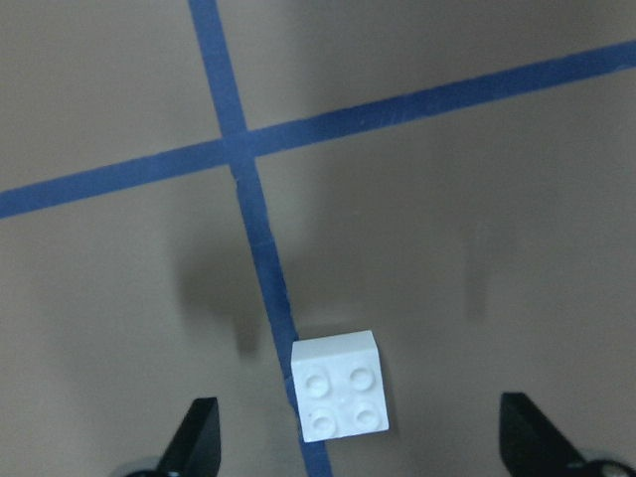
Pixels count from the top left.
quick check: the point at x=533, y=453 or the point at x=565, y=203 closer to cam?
point at x=533, y=453
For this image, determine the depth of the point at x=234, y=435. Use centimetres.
19.2
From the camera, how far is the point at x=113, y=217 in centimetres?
17.7
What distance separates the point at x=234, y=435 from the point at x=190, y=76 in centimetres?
14.4
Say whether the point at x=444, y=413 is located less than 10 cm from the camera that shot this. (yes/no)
no
